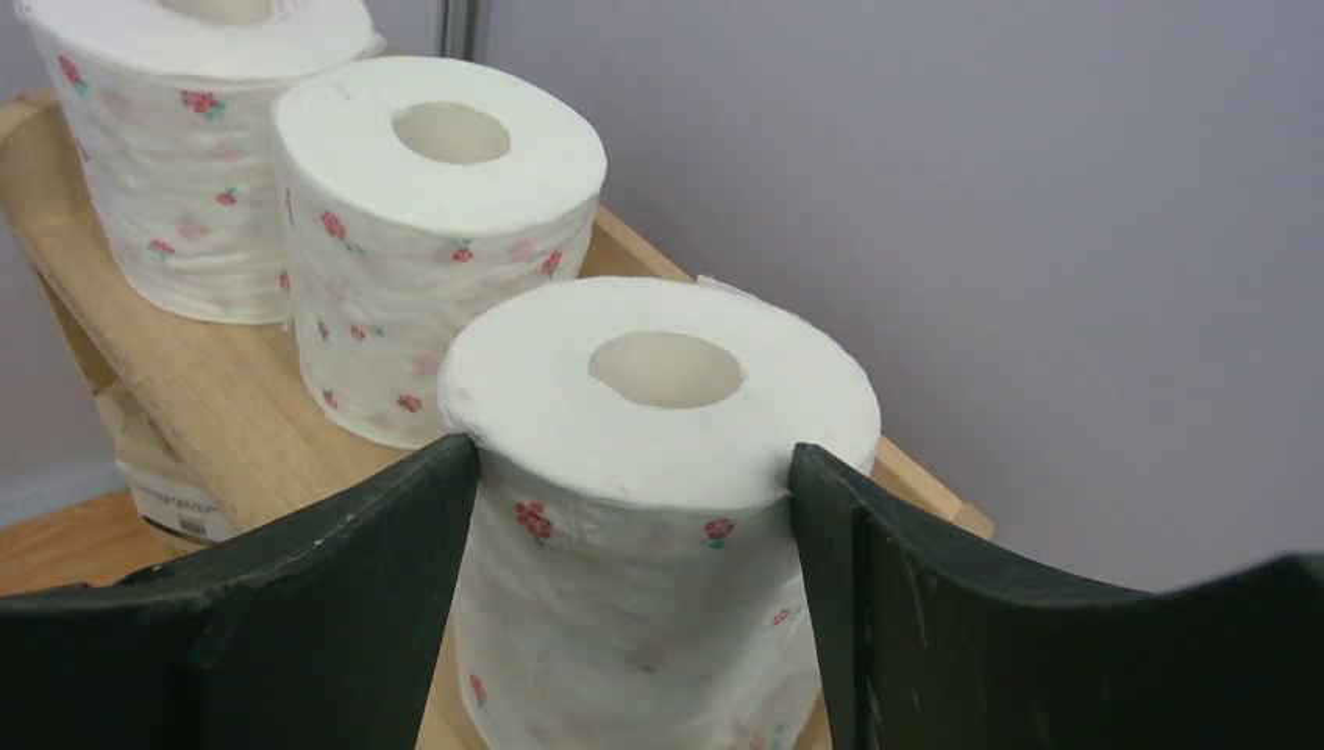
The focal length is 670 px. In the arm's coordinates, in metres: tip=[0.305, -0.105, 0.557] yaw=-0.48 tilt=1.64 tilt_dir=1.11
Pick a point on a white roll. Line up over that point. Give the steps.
White roll: at (650, 499)
Spot straight below the gripper: (628, 452)
Offset right in the image ≈ 0.003 m
Offset up in the image ≈ -0.018 m
Image right, in the arm's axes = (cos(yaw), sin(yaw)) = (cos(-0.48), sin(-0.48)) = (0.887, -0.462)
Image up, in the arm's axes = (-sin(yaw), cos(yaw)) = (0.462, 0.887)
Move = offset right × image right + offset up × image up = 0.003 × (0.887, -0.462) + (-0.018) × (0.462, 0.887) = (-0.006, -0.017) m
New position = tip + move = (0.305, -0.105) + (-0.006, -0.017) = (0.299, -0.122) m
Distance to move = √((-0.006)² + (-0.017)²) = 0.018 m
Lined up before the move (within 0.02 m)? 0.018 < 0.02, so yes
